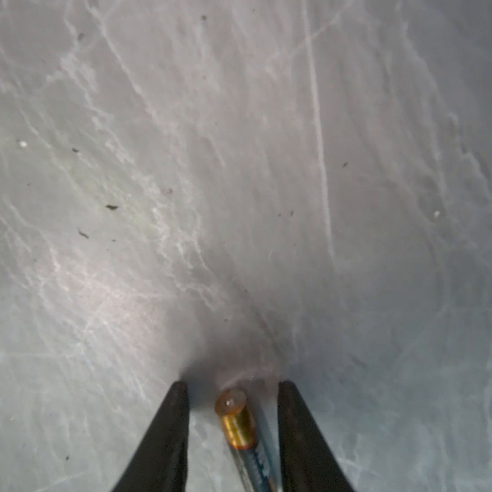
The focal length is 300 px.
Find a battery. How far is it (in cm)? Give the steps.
Pixel: (250, 455)
Edge pixels: (231, 453), (263, 442)
Size in pixels = √((263 − 231)² + (453 − 442)²) = 34 px
Real size ≈ 1.0 cm
Distance from the camera = focal length × real size ÷ size in pixels = 300 × 1.0 ÷ 34 = 8.8 cm
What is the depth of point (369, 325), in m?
0.093
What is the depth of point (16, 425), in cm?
10.1
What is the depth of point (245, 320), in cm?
9.3
